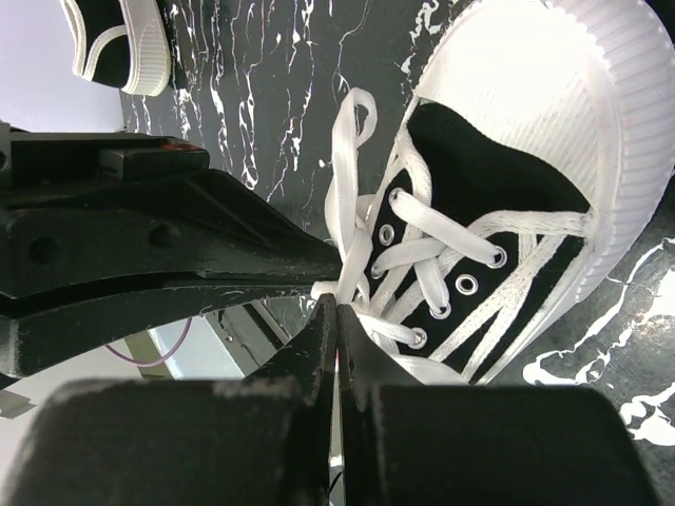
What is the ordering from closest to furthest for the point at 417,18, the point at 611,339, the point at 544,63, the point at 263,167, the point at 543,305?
the point at 544,63 → the point at 543,305 → the point at 611,339 → the point at 417,18 → the point at 263,167

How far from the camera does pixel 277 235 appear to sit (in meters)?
0.175

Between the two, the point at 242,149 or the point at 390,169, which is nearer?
the point at 390,169

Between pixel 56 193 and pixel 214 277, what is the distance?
2.17 inches

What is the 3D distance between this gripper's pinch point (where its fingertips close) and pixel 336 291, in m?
0.012

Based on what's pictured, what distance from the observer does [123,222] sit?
0.122 metres

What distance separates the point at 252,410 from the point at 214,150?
0.421m

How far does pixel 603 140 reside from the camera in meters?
0.121

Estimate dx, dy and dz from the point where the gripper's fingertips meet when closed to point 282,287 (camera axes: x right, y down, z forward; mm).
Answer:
(-22, -8, 13)

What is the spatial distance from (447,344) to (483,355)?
0.016 metres

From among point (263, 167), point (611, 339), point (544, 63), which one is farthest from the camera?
point (263, 167)

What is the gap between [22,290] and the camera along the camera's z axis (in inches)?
4.26

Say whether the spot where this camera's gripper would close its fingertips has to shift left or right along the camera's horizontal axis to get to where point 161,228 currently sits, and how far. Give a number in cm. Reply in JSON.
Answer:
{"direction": "left", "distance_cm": 5.6}

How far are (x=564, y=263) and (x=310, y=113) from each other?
198 mm

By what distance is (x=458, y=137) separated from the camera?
0.155m

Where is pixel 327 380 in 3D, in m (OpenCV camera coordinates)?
(-0.003, 0.024, 0.080)

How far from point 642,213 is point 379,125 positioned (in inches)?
5.57

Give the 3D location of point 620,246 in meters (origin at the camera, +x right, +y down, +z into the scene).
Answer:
(0.097, -0.004, 0.142)

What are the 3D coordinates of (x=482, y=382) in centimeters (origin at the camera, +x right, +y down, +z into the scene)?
(6.2, 5.5, 18.3)

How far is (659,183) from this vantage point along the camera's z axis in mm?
132

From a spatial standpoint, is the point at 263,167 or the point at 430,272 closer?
the point at 430,272

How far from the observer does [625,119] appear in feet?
0.385

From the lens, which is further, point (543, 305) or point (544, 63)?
point (543, 305)

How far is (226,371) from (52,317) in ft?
1.744

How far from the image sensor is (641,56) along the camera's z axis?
115 millimetres

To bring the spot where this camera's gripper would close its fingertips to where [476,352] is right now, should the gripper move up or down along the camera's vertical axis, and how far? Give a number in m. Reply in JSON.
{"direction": "down", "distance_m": 0.019}

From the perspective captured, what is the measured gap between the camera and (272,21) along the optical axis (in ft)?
0.923
